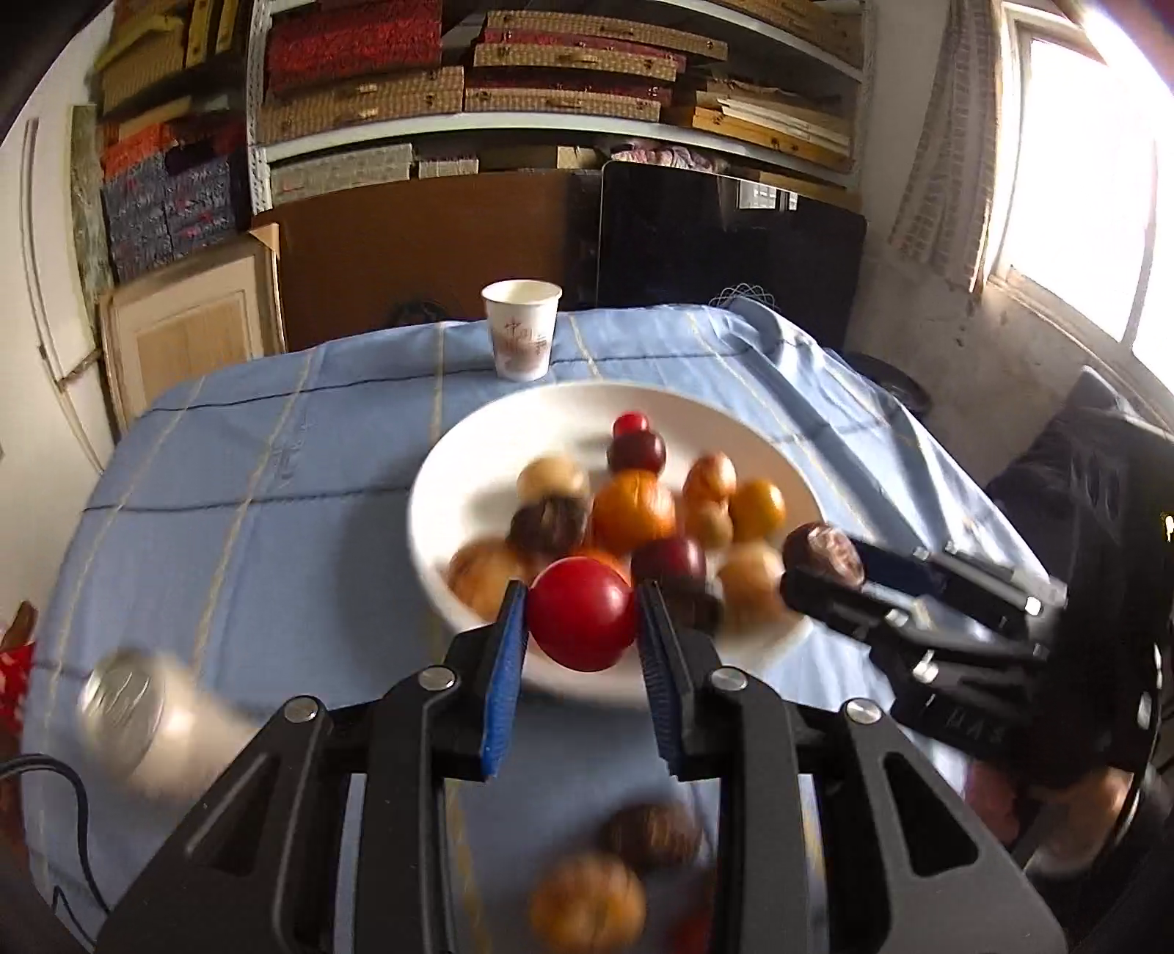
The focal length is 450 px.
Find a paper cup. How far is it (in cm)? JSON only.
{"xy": [519, 306], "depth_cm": 36.7}
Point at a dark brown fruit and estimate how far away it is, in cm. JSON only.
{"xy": [637, 448], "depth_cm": 29.2}
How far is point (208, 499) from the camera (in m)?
0.275
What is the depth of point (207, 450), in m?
0.317
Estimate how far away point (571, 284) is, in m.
1.181
